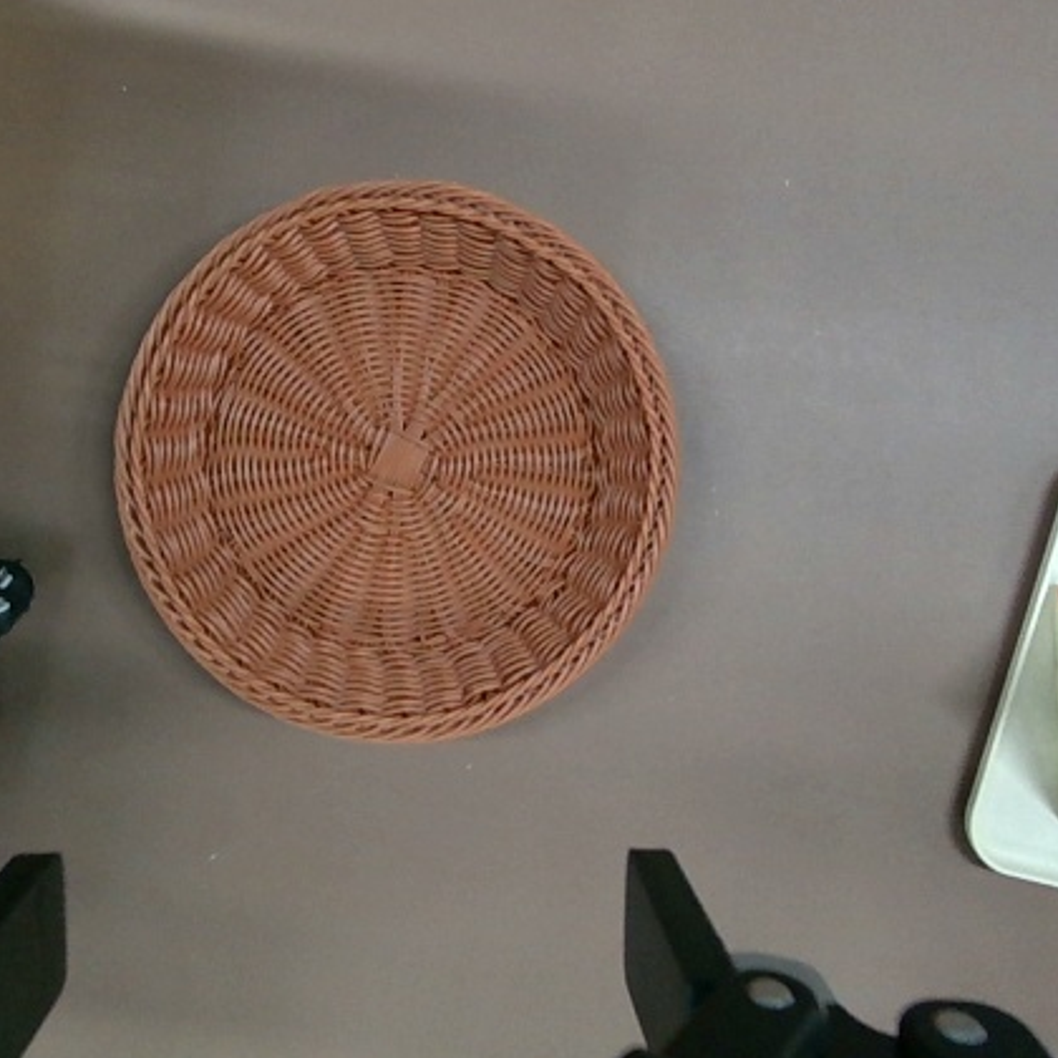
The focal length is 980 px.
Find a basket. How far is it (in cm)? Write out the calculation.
Position in the image: (399, 424)
Edge pixels: (117, 460), (676, 460)
Span in pixels = 676 - 117 = 559 px
Actual span ~ 29.0 cm
Distance = focal length * actual span / span in pixels = 980 * 29.0 / 559 = 50.8 cm
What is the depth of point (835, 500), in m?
0.577
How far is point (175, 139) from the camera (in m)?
0.545
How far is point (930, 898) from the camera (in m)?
0.591
